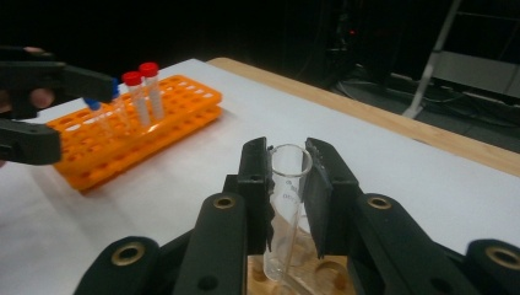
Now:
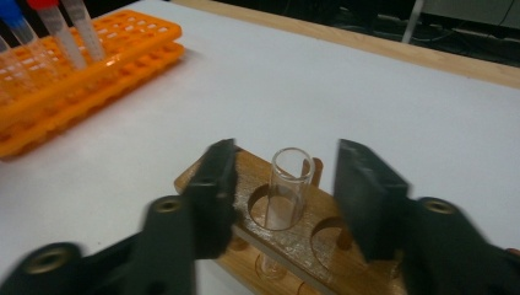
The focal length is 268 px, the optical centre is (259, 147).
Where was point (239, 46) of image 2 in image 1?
[266, 109]
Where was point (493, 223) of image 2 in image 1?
hidden
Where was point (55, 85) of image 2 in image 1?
[128, 137]
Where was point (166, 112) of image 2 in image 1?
[205, 163]
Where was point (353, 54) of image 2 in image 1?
[360, 125]
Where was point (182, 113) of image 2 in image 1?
[217, 165]
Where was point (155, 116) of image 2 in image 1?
[196, 165]
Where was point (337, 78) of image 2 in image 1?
[345, 145]
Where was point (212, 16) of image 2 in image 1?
[244, 80]
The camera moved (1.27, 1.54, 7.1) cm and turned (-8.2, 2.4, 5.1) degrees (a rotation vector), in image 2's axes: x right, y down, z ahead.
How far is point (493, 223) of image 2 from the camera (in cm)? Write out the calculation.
In image 1: hidden, so can't triangulate
Depth: about 19.2 cm
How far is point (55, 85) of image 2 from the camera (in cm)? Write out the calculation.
In image 1: (128, 137)
Lens distortion: small
Corrected for the turn = (128, 137) rotated by (8.2, -2.4, -5.1) degrees = (110, 110)
Shift in x = 110 - 55 = 55 px
Pixels from centre = 110 - 259 = -149 px
Depth = (focal length * move right - pixels from centre * move ahead) / shift = (268 * 1.27 - (-149) * 7.1) / 55 = (340.36 - (-1057.9)) / 55 = 1398.26 / 55 = 25.4 cm
